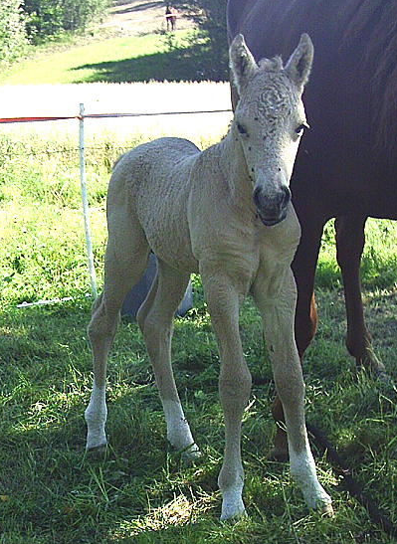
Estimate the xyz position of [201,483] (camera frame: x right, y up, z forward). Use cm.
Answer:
(1, -85, 299)

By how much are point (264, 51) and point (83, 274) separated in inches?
124

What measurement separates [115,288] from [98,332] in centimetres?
24

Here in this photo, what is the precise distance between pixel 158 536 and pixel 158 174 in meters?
1.39

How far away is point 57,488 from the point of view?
3.04 m

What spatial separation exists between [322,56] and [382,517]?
1740mm

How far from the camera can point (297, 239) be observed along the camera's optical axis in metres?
2.60

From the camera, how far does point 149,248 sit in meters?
3.27

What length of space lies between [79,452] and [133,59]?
117 ft

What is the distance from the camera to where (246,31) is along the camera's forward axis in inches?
157

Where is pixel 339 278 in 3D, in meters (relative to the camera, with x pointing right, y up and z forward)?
(1.10, -0.05, 5.83)

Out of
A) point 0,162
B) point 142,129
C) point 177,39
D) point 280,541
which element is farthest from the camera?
point 177,39

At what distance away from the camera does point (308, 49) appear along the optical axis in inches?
89.5

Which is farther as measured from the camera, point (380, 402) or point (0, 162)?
point (0, 162)

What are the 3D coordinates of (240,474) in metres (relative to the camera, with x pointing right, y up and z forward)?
(0.15, -0.73, 2.69)

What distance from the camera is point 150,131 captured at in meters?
11.9

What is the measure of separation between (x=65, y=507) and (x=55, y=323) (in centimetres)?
248

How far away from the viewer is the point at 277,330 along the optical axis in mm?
2661

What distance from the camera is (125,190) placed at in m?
3.20

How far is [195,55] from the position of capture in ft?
118

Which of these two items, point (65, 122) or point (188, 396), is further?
point (65, 122)

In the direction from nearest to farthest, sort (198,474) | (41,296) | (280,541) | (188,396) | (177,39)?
1. (280,541)
2. (198,474)
3. (188,396)
4. (41,296)
5. (177,39)

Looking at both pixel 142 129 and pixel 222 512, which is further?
pixel 142 129
